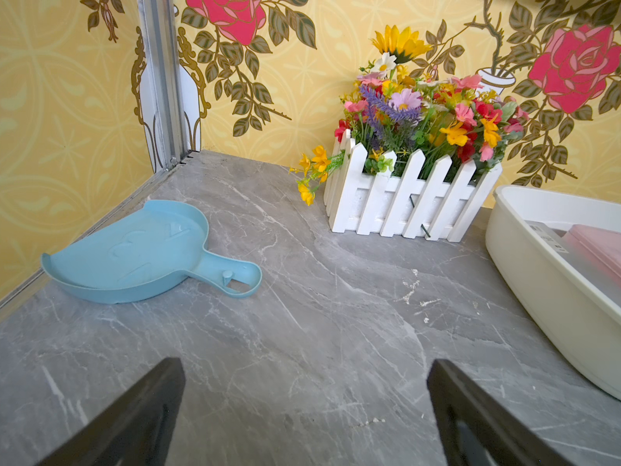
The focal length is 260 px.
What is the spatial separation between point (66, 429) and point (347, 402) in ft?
0.61

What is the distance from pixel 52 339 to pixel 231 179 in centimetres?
29.0

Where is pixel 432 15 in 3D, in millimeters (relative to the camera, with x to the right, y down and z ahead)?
(183, -309, 392)

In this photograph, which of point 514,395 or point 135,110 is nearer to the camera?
point 514,395

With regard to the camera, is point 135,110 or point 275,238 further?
point 135,110

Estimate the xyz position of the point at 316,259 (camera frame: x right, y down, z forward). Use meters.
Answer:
(0.006, 0.029, 0.318)

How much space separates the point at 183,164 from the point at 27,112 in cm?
20.7

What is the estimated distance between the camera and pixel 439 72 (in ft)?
1.41

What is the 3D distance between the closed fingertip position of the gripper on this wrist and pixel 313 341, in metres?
0.15

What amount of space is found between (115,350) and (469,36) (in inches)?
22.82

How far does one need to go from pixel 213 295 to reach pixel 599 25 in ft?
2.09

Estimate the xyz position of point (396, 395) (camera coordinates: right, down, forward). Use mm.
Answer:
(68, 121, 214)

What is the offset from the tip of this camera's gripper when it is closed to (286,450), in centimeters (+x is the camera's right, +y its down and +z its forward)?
(-1.3, 8.6, 7.8)

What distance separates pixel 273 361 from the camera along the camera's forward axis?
216 millimetres

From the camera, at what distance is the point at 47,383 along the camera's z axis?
6.90 inches

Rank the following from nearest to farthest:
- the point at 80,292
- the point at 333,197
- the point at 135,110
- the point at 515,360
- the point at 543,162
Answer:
the point at 80,292, the point at 515,360, the point at 333,197, the point at 135,110, the point at 543,162

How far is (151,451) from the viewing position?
8.0cm

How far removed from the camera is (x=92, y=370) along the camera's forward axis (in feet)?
0.61

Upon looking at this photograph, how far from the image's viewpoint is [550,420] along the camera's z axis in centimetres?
22.1

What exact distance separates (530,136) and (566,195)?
0.13 metres

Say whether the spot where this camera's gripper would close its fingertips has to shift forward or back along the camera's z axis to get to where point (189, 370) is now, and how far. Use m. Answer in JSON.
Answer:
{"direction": "forward", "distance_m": 0.103}

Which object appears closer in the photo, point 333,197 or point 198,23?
point 333,197

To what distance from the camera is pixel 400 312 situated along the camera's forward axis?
28.0 centimetres

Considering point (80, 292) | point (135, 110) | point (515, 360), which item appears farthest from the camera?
point (135, 110)

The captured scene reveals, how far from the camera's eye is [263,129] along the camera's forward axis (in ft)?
1.62

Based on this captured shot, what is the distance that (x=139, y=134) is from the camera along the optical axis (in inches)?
16.49

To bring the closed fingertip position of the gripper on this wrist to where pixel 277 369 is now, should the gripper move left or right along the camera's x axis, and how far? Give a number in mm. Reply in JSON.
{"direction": "left", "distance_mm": 24}
